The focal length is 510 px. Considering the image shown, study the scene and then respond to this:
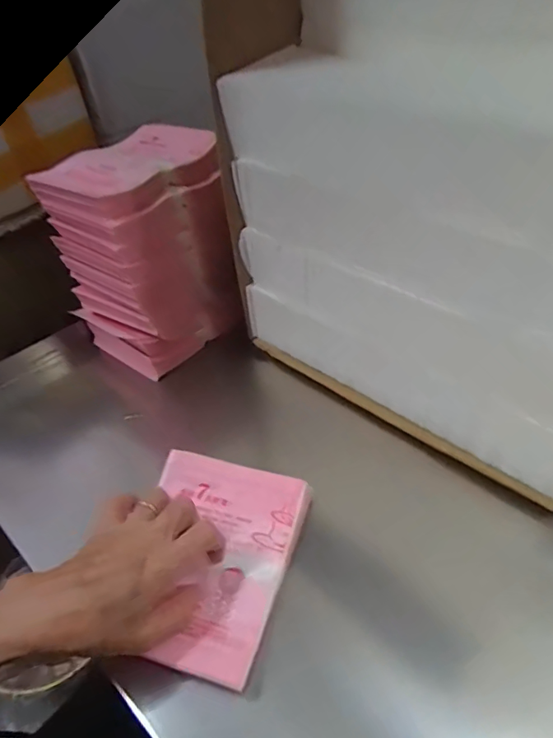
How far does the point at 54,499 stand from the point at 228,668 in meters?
0.883

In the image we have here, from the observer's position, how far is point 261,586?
0.376 m

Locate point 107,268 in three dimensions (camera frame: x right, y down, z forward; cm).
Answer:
(-16.6, -9.8, 50.0)

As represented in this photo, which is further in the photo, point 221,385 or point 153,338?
point 221,385

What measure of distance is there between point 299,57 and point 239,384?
35.6cm

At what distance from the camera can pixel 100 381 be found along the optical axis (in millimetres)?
651

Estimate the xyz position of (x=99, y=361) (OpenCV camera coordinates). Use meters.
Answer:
(-0.214, -0.009, 0.617)

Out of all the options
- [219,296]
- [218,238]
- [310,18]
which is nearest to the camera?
[310,18]

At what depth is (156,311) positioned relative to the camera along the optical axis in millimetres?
529

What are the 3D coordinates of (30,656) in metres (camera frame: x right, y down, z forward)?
(-0.141, 0.165, 0.294)

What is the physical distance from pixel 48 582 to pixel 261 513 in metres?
0.171

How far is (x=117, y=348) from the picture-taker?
0.590m

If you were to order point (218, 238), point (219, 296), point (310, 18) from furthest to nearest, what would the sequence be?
point (219, 296), point (218, 238), point (310, 18)

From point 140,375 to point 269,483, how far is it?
24.9 centimetres

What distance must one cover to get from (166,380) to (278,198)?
272 millimetres

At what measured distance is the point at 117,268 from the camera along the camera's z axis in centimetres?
48.7

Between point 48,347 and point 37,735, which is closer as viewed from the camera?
point 37,735

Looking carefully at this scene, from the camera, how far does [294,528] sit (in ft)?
1.365

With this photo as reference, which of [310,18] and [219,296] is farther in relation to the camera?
[219,296]

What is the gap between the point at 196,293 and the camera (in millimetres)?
572

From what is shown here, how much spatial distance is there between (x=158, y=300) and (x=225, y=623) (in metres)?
0.311

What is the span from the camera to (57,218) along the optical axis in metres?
0.522

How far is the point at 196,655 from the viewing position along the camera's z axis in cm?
34.5
